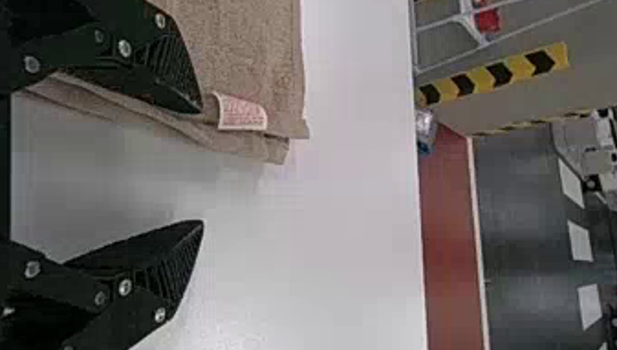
<question>Does the surface at [562, 132] appear closer to the camera than the surface at [83, 242] in this picture?
a: No
b: Yes</question>
<answer>a</answer>
<question>Does the pale label at [242, 114] appear closer to the camera than the surface at [606, 310] in this picture?
a: Yes
b: No</question>
<answer>a</answer>
<question>Does the surface at [486, 213] appear closer to the camera than the surface at [270, 32] in this picture?
a: Yes
b: No</question>
<answer>b</answer>
<question>Does the surface at [599, 175] appear closer to the camera than the surface at [401, 255] in this picture?
a: No
b: Yes</question>
<answer>a</answer>
